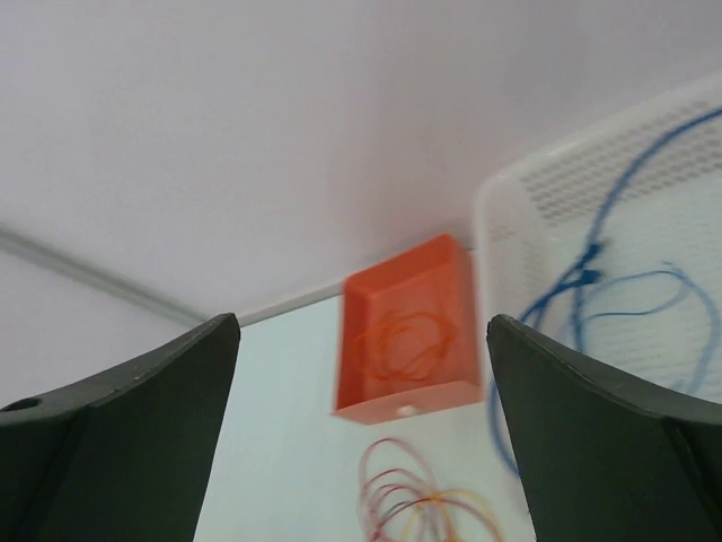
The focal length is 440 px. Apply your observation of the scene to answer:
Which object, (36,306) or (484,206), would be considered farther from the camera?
(36,306)

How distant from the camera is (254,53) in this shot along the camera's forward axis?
406 millimetres

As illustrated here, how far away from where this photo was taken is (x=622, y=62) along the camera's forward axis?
0.38 meters

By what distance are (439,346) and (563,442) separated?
0.46 metres

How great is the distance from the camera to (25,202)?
635mm

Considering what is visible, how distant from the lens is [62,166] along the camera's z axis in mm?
560

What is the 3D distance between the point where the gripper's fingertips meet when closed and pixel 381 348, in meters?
0.47

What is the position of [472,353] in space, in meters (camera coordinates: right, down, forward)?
(0.111, 0.084, 0.460)

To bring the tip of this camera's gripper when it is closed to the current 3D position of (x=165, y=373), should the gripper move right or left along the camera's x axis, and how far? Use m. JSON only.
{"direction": "left", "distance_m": 0.043}

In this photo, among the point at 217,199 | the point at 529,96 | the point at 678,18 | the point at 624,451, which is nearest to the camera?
the point at 624,451

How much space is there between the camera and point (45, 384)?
0.71 meters

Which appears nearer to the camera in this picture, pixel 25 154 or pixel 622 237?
pixel 622 237

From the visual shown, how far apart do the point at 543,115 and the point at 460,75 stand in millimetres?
97

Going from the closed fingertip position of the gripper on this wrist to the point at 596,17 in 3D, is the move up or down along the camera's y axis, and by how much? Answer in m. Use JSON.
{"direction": "up", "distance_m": 0.224}

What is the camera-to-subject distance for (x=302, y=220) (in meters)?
0.61

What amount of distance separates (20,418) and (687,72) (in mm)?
504

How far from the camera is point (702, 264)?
1.285 ft

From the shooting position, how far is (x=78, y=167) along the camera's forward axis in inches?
22.02

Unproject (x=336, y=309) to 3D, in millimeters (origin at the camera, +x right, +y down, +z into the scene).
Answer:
(-48, 59, 722)

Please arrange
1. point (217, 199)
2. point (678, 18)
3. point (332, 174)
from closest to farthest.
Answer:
point (678, 18), point (332, 174), point (217, 199)

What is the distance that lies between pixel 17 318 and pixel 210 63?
0.57 meters

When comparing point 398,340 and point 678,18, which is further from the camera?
point 398,340

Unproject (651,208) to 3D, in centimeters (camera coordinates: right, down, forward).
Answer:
(29.1, -6.7, 44.5)

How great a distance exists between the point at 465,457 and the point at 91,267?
70.7 centimetres

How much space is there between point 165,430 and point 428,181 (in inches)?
18.51

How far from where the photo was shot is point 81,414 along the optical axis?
0.07 meters

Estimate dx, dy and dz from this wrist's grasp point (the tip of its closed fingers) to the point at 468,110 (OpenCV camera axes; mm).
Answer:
(103, -180, 288)
